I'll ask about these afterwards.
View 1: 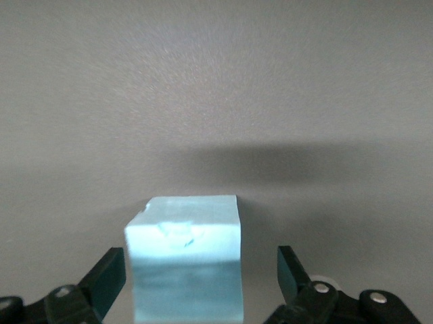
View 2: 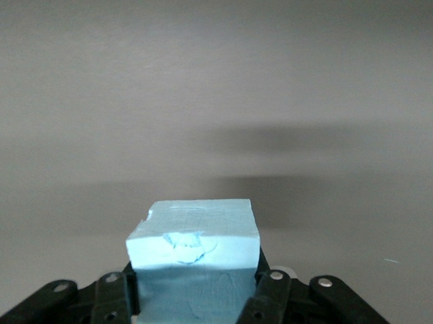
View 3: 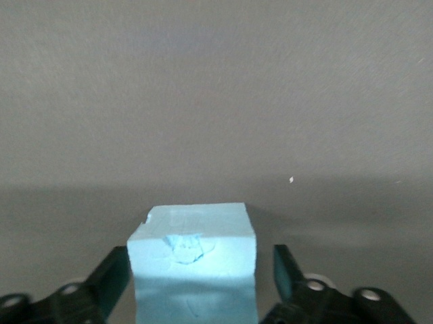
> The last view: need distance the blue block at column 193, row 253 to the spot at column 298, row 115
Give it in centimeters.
11.1
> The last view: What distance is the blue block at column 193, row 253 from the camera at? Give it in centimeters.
12.8
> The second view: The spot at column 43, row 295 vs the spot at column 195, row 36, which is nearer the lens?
spot at column 43, row 295
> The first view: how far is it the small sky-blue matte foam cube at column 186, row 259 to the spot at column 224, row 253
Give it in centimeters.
1.9
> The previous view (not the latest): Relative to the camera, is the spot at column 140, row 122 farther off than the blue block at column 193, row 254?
Yep.
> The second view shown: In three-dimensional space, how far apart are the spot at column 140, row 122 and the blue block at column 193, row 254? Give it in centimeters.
20.0
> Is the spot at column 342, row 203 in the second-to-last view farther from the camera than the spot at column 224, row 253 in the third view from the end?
Yep.
